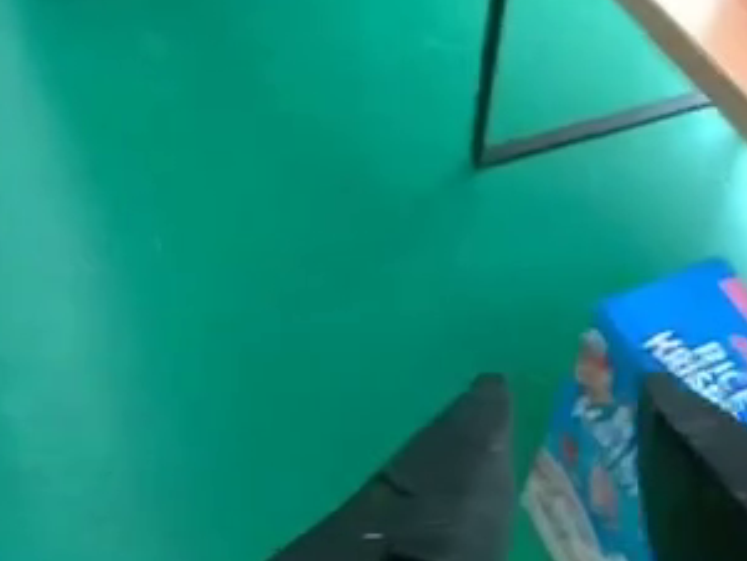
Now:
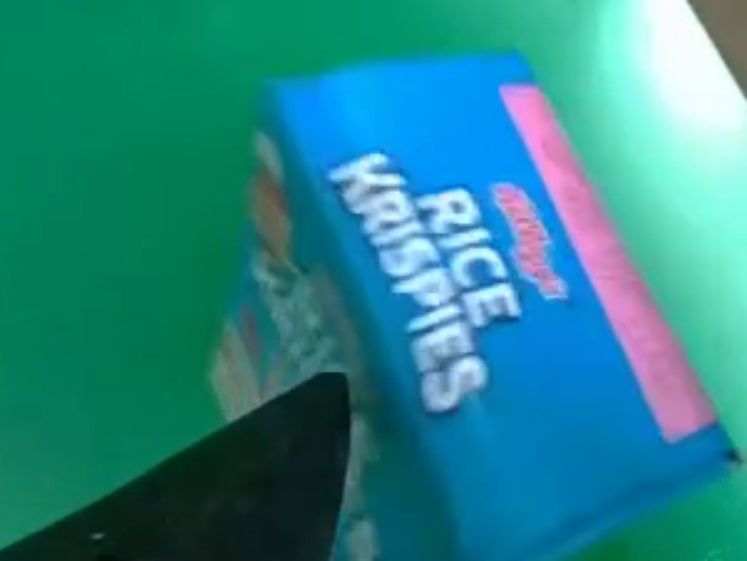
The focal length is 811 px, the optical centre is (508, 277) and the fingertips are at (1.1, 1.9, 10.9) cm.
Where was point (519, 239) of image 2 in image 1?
out of view
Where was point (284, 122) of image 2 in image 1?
[610, 322]
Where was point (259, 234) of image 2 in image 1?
[582, 388]
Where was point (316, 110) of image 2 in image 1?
[628, 313]
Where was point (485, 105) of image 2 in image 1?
[715, 294]
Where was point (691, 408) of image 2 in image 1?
out of view
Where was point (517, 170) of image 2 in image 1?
[739, 325]
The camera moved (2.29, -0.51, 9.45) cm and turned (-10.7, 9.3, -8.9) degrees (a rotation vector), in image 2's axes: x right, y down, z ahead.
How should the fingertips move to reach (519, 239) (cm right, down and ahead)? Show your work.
Match in image 1: out of view, so can't triangulate
Estimated depth ≈ 10.5 cm
Right of the camera = (x - centre x) × depth / focal length = (519 - 508) × 10.5 / 811 = 0.1 cm
Down from the camera = (y - centre y) × depth / focal length = (239 - 277) × 10.5 / 811 = -0.5 cm
Offset = (right, down, depth) - fingertips = (0.1, -0.5, 10.5) - (1.1, 1.9, 10.9) = (-1.0, -2.4, -0.4) cm
Between the fingers? no
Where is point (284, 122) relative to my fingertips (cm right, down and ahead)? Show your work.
Match in image 1: (610, 322)
Lens distortion: small
Corrected for the turn = (610, 322) rotated by (10.7, -9.3, 8.9) degrees = (482, 175)
Disparity in x = 482 - 284 = 198 px
Pixels from centre = 482 - 508 = -26 px
Depth = (focal length × move right - pixels from centre × move ahead) / disparity = (811 × 2.29 - (-26) × 9.45) / 198 = (1857.19 - (-245.7)) / 198 = 2102.89 / 198 = 10.6 cm
Right of the camera = (x - centre x) × depth / focal length = (284 - 508) × 10.6 / 811 = -2.9 cm
Down from the camera = (y - centre y) × depth / focal length = (122 - 277) × 10.6 / 811 = -2.0 cm
Offset = (right, down, depth) - fingertips = (-2.9, -2.0, 10.6) - (1.1, 1.9, 10.9) = (-4.0, -3.9, -0.3) cm
Between the fingers? no
